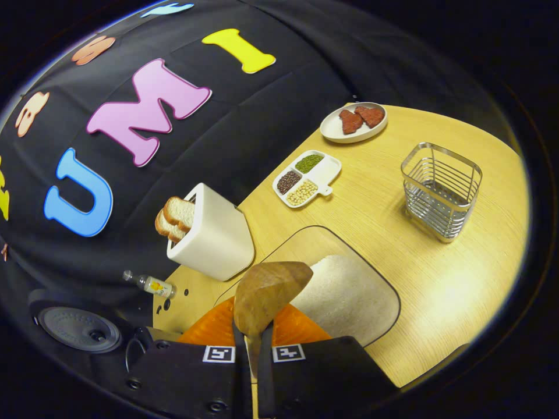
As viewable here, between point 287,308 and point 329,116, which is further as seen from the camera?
point 329,116

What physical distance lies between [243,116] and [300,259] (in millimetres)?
533

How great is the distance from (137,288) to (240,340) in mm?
803

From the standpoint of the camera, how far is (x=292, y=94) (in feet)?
1.961

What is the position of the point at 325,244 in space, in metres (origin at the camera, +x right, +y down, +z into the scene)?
(0.082, 0.069, 0.318)

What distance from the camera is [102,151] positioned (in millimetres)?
352

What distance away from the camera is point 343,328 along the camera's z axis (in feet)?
0.623

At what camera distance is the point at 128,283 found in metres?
0.524

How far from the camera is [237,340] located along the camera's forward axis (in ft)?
0.227

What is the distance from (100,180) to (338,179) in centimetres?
68.7

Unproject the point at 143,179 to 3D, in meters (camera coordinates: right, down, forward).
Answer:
(-0.420, -0.113, 0.466)

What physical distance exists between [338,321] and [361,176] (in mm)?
301

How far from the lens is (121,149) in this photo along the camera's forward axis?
390mm

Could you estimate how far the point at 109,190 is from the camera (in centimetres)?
40.9

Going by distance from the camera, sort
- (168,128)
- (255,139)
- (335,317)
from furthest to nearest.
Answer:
(255,139)
(168,128)
(335,317)

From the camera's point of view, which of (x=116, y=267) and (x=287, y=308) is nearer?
(x=287, y=308)

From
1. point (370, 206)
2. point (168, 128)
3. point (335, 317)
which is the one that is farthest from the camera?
point (168, 128)

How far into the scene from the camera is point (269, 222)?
444 mm

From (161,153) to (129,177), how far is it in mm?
138

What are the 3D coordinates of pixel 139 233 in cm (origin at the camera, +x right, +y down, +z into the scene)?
(-48.4, 9.5, 51.4)

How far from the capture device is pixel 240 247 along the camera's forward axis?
1.165 feet

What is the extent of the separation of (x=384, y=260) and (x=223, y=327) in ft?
0.795

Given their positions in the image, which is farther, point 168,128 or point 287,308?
point 168,128
